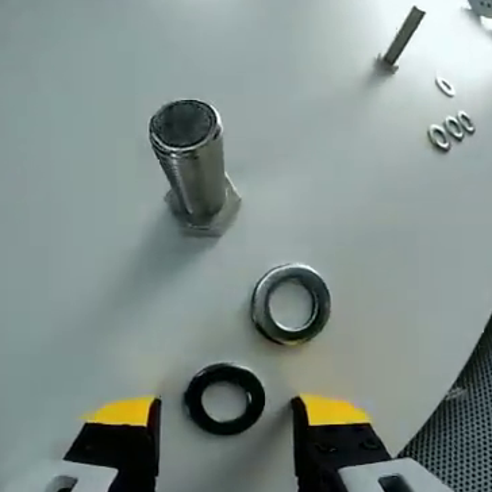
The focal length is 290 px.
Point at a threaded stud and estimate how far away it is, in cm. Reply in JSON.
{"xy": [189, 166], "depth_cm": 7.7}
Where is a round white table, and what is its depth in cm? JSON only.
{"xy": [15, 200], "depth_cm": 13.4}
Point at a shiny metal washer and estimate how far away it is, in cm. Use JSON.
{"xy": [291, 303], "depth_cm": 12.7}
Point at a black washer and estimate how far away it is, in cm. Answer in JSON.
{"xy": [225, 399], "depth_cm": 12.4}
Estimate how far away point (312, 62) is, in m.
0.14
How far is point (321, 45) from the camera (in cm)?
14.1
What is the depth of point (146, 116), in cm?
13.6
